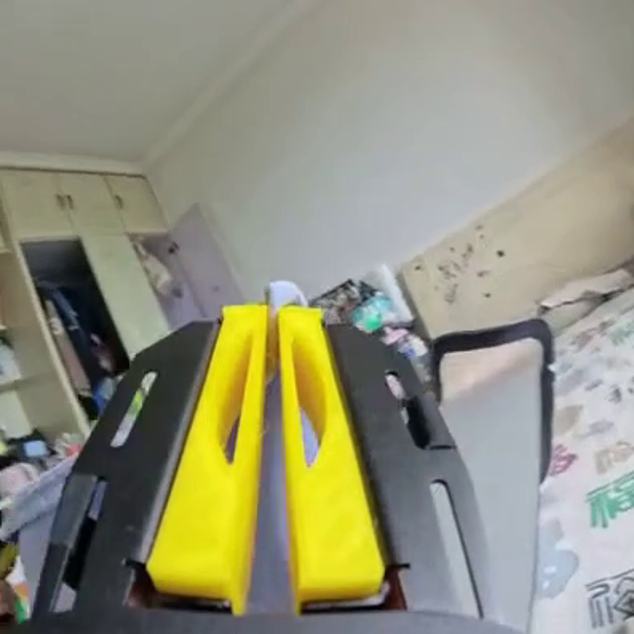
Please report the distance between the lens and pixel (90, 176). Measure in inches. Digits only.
116.1
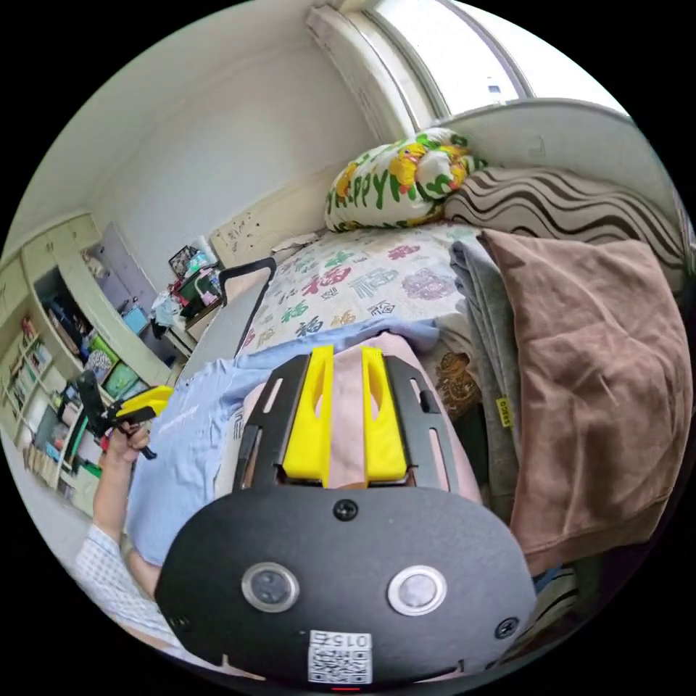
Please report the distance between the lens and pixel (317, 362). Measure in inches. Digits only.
4.1
